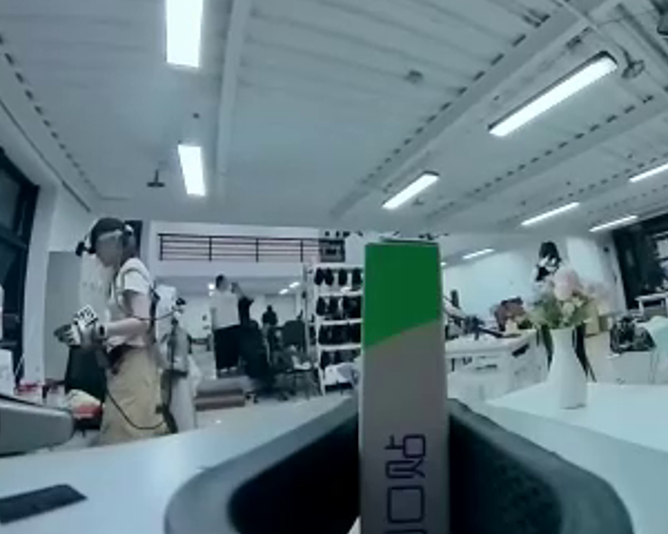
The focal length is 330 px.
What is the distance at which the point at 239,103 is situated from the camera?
9.244 ft

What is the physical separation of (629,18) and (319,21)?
7.475 feet

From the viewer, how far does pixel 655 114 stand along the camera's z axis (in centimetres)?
228.3

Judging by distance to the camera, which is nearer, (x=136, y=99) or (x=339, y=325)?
(x=136, y=99)

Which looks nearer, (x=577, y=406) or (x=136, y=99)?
(x=577, y=406)

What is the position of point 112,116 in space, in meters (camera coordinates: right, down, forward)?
(-2.157, -1.359, 2.867)

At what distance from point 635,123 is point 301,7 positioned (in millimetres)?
3517

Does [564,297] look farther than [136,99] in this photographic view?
No

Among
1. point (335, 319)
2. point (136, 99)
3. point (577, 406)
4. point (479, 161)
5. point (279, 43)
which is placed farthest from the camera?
point (335, 319)

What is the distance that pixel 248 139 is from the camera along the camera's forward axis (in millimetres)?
3437

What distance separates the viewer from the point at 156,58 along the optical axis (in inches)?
87.09

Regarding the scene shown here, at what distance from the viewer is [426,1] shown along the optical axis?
1.71 m

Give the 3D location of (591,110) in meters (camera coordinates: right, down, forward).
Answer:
(2.629, -1.645, 2.643)

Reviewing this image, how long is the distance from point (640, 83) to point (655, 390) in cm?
332.4

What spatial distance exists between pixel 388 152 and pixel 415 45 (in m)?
1.69

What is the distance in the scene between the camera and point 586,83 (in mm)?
1779

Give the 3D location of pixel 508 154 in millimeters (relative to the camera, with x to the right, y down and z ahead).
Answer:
(2174, -1426, 3727)

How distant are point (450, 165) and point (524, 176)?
1.09 metres

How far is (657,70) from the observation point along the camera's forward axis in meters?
1.88

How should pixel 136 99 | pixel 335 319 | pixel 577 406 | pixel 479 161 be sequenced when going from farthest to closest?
pixel 335 319 > pixel 479 161 > pixel 136 99 > pixel 577 406

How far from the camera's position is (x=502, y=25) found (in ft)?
5.97

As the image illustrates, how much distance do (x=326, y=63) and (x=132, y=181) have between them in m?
3.31

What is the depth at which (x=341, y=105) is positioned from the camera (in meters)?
2.88
